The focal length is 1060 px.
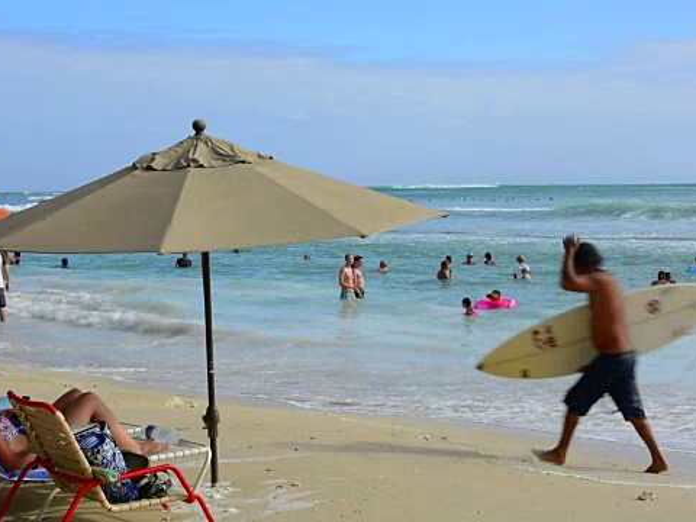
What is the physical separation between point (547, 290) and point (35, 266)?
17.5m

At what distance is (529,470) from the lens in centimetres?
715

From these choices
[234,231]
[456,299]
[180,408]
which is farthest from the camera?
[456,299]

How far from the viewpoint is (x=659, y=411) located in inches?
387

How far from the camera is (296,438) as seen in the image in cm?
795

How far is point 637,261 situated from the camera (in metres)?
30.3

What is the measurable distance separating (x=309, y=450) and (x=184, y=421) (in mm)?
1648

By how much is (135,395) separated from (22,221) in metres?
5.45

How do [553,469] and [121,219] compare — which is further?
[553,469]

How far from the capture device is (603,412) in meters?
9.78

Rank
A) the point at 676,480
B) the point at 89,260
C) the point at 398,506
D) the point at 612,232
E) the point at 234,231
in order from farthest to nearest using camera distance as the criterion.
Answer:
the point at 612,232, the point at 89,260, the point at 676,480, the point at 398,506, the point at 234,231

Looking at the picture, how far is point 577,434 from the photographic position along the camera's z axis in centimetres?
891

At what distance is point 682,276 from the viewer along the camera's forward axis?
2626cm

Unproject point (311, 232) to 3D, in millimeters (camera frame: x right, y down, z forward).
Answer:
(-164, -125, 4709)

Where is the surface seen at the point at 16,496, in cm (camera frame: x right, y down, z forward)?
(-180, 128, 575)

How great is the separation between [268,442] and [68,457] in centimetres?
291

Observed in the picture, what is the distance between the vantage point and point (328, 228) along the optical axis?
4765 mm

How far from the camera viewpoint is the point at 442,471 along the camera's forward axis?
689cm

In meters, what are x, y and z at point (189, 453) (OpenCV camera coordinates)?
(-0.80, 0.97, 5.35)

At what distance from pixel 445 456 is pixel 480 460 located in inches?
10.1

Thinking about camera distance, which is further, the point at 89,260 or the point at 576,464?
the point at 89,260

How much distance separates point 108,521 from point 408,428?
13.1 ft

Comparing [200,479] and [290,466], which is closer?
[200,479]
